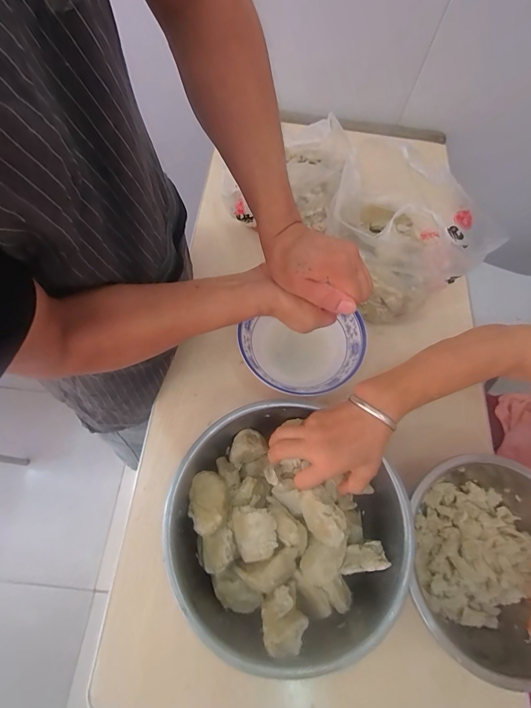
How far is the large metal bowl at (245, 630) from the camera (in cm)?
41.8
